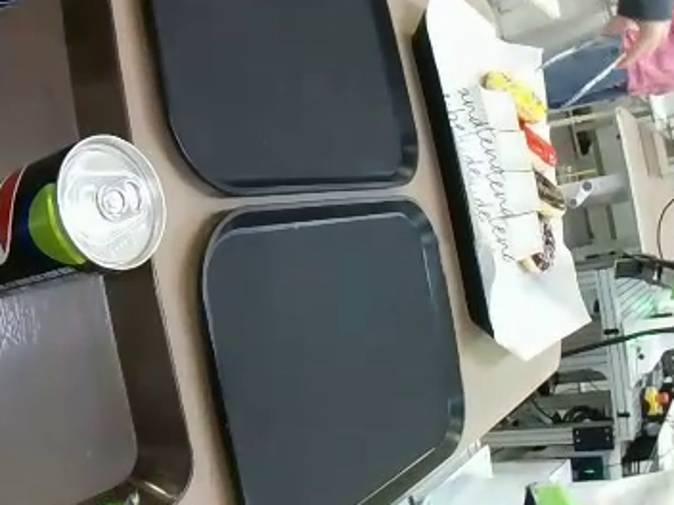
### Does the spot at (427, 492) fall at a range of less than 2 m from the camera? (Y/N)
Y

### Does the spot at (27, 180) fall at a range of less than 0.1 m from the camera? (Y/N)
N

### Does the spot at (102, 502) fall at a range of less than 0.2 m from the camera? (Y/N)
N

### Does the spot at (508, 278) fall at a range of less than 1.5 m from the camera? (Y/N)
Y

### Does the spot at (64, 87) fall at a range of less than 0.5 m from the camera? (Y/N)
Y

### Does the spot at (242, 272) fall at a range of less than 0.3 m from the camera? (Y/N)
N

